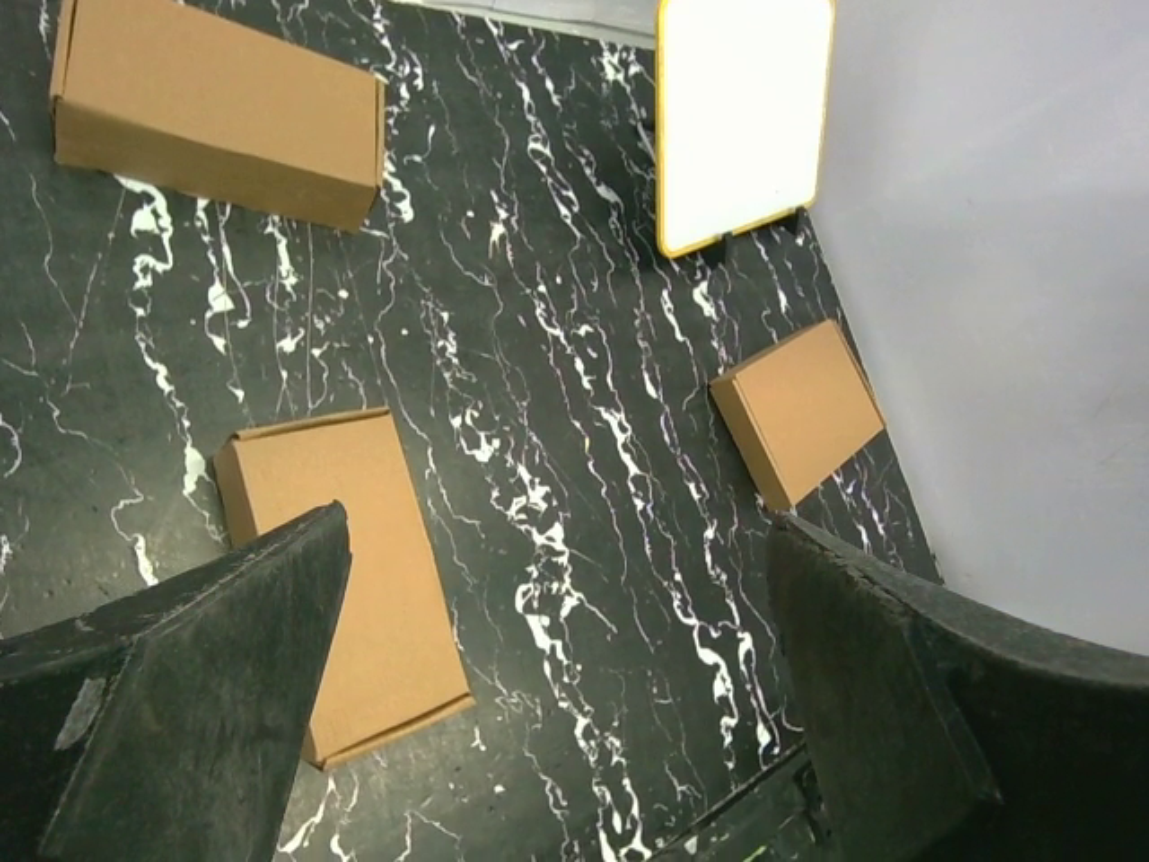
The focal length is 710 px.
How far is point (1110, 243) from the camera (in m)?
0.67
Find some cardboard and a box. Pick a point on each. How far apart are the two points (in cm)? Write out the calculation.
Cardboard: at (799, 408), depth: about 68.6 cm
Box: at (185, 99), depth: about 40.7 cm
Offset across the image: about 48.3 cm
Depth offset = 68.6 - 40.7 = 27.9 cm
Straight-line distance = sqrt(offset across the image^2 + depth offset^2) = sqrt(48.3^2 + 27.9^2) = 55.8 cm
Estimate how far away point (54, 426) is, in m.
0.37
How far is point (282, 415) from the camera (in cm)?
44.2
